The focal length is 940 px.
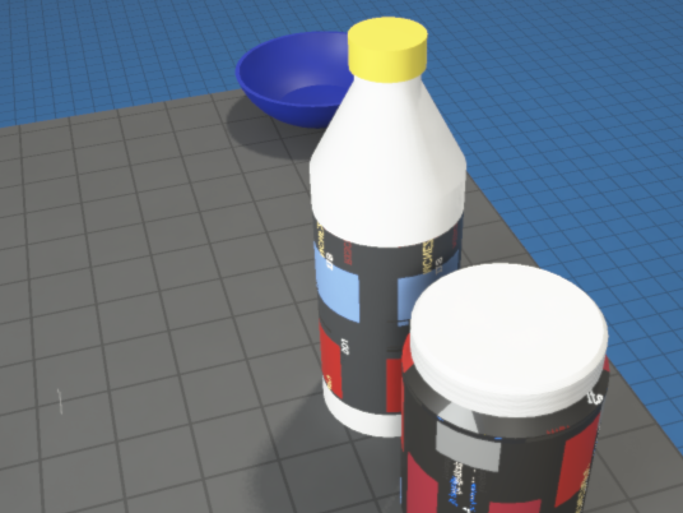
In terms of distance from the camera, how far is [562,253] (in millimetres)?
1967

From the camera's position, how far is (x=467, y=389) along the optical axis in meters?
0.324

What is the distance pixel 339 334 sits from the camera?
418 millimetres

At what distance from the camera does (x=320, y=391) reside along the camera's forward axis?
472 mm

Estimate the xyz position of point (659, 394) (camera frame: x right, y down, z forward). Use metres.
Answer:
(0.557, 0.242, 1.638)

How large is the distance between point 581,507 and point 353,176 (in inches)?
6.40

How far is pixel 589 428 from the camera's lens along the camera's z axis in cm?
34.1

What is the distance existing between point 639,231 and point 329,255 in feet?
5.734

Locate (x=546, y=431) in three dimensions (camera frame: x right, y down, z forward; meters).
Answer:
(0.072, 0.061, 0.327)

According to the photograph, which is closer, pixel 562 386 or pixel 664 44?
pixel 562 386

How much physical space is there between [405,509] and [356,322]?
8.2 centimetres

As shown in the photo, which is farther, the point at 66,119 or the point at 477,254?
the point at 66,119

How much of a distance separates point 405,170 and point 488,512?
0.438ft

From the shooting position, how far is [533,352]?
331 mm

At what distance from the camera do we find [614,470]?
426 mm

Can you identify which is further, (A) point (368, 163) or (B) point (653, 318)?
(B) point (653, 318)

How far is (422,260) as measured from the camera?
385 mm
